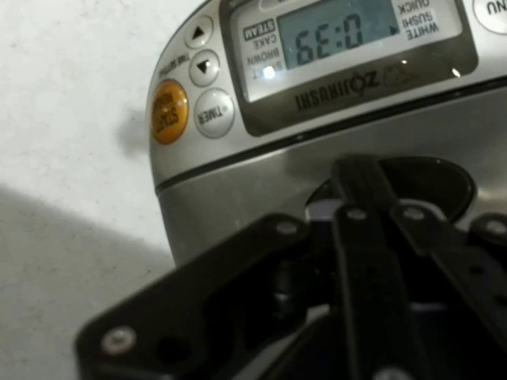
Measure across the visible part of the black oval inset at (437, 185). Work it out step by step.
Physical span ≈ 3.2 cm
Edges: (382, 159), (471, 201)
Span in the image = √((471 − 382)² + (201 − 159)²) = 98 px
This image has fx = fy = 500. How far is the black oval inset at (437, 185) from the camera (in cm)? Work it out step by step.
Depth = focal length × physical span / span in the image = 500 × 3.2 / 98 = 16.3 cm
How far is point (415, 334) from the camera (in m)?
0.077
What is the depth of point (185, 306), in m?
0.093
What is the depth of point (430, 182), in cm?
16.8
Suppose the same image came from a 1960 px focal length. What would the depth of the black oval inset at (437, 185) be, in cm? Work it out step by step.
Depth = focal length × physical span / span in the image = 1960 × 3.2 / 98 = 64.0 cm
